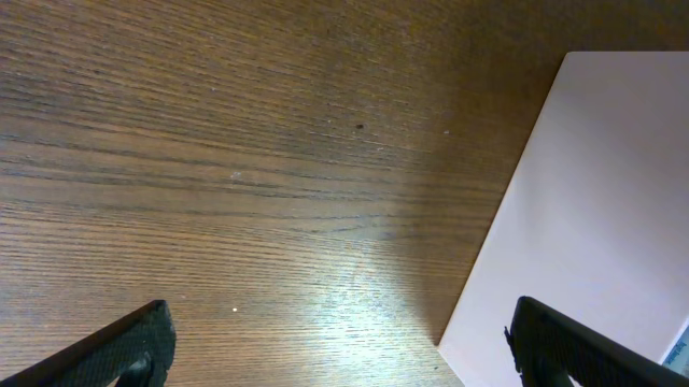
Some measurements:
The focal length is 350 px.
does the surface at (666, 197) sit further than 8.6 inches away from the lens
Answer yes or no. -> No.
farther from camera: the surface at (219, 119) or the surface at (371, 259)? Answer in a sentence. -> The surface at (371, 259) sits farther back.
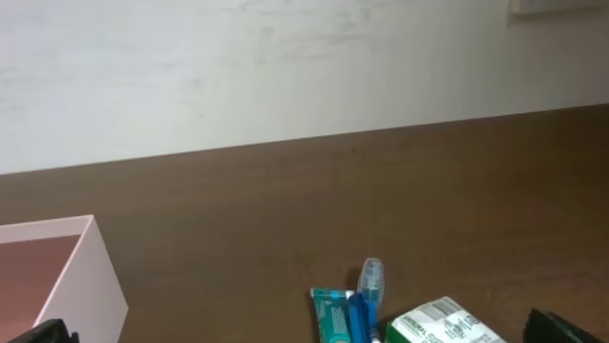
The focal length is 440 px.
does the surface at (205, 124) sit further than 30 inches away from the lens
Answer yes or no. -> No.
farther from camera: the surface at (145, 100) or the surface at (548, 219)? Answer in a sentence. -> The surface at (145, 100) sits farther back.
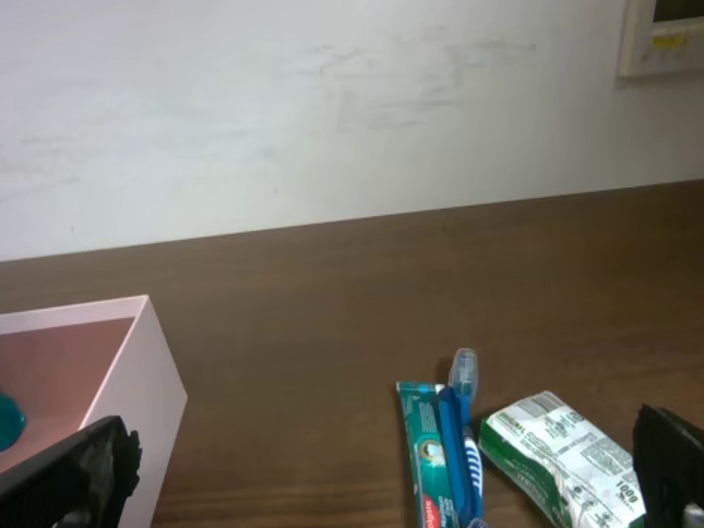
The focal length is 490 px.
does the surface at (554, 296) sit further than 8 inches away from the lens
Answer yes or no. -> Yes.
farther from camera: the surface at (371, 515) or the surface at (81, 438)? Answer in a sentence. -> The surface at (371, 515) sits farther back.
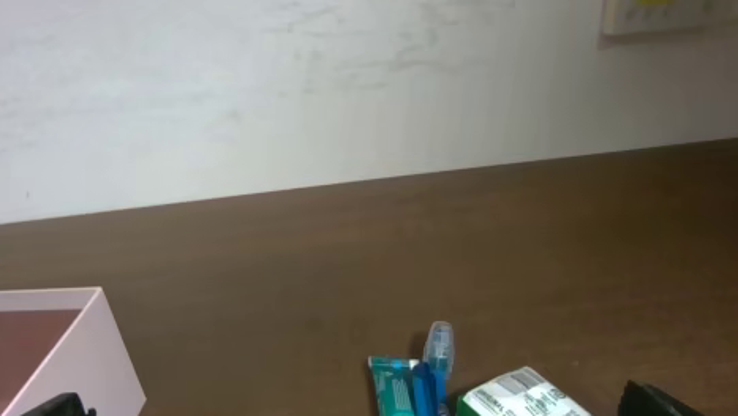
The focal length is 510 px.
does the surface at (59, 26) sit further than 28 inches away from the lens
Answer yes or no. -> No.
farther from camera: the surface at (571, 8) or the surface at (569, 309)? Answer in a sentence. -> The surface at (571, 8) sits farther back.
